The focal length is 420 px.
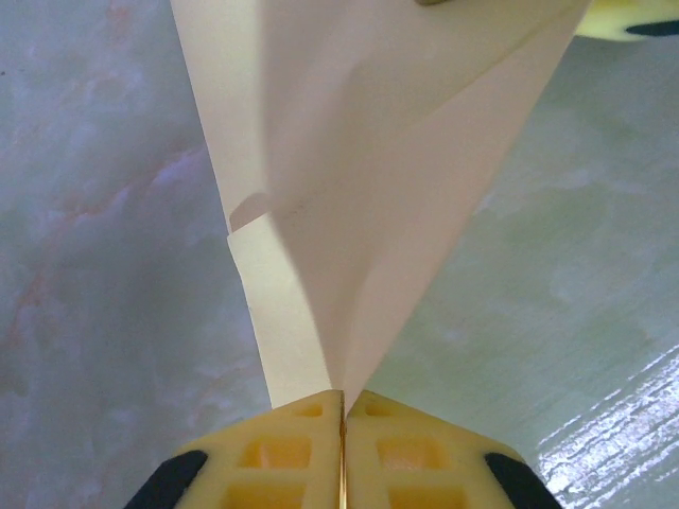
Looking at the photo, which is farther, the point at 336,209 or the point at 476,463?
the point at 336,209

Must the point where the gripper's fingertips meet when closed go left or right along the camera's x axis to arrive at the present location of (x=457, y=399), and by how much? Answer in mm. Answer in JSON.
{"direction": "right", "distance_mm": 28}

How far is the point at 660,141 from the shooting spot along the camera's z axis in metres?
0.100

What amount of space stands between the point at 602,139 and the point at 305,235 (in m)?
0.079

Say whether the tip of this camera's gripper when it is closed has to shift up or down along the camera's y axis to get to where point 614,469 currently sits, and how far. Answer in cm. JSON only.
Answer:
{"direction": "down", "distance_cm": 2.0}

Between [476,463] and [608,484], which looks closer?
[476,463]

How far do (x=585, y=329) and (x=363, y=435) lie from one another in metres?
0.064

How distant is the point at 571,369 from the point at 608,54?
79 mm

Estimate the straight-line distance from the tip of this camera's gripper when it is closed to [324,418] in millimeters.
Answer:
20

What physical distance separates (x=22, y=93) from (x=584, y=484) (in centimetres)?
20.4

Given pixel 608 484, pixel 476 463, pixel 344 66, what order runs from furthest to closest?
pixel 344 66 → pixel 608 484 → pixel 476 463

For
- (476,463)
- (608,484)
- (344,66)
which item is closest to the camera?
(476,463)

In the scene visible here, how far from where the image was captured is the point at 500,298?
0.104 m

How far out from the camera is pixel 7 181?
0.140 metres

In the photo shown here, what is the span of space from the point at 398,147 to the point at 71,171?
0.347 feet

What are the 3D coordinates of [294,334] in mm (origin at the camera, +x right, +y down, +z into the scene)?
(-12, 22, 113)

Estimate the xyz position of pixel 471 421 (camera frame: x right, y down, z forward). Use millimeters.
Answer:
(33, 41, 102)

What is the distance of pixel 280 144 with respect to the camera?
12.0 cm

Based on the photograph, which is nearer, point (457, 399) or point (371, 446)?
point (371, 446)

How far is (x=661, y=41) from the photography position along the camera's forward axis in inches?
4.01

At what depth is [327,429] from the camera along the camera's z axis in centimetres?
7.1

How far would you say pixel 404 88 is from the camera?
114 millimetres

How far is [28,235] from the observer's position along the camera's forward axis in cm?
13.6

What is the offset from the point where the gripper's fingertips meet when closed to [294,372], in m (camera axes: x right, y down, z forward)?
(-0.013, 0.002, 0.017)

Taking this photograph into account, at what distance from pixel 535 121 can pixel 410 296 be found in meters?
0.055

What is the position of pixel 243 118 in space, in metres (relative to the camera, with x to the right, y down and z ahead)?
(-0.029, -0.040, 0.124)

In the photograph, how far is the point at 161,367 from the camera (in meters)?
0.121
